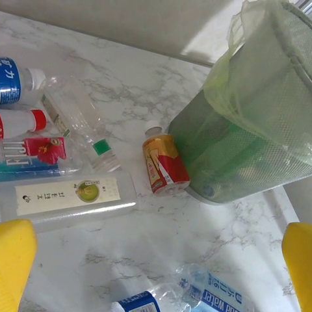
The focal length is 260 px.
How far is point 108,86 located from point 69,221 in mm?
278

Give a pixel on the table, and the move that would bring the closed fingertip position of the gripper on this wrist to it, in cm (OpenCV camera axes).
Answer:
(157,272), offset (0.1, 14.6, 28.7)

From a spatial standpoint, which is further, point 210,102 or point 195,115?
point 195,115

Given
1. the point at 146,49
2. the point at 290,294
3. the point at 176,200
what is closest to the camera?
the point at 176,200

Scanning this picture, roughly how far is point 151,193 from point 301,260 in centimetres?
36.3

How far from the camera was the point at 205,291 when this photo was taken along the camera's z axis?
0.344 m

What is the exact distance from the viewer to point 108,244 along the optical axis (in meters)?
0.361

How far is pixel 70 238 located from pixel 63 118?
168mm

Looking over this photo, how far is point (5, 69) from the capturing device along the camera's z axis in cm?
32.8

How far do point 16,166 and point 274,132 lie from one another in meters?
0.315

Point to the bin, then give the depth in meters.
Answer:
[261,123], 0.329 meters

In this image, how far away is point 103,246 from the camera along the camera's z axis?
35.6 cm

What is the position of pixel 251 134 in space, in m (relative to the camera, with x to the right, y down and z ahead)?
(0.134, -0.031, 0.357)

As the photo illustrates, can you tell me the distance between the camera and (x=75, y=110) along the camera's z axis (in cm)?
37.4

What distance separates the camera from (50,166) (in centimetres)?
31.5

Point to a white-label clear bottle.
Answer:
[66, 196]

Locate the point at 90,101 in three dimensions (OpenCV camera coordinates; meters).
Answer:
(-0.100, -0.082, 0.386)

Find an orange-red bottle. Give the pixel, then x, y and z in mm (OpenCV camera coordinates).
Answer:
[164, 162], at (14, 11, 417)

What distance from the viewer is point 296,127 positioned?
0.298 meters

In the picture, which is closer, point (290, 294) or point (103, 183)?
point (103, 183)

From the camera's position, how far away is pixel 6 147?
0.969 feet
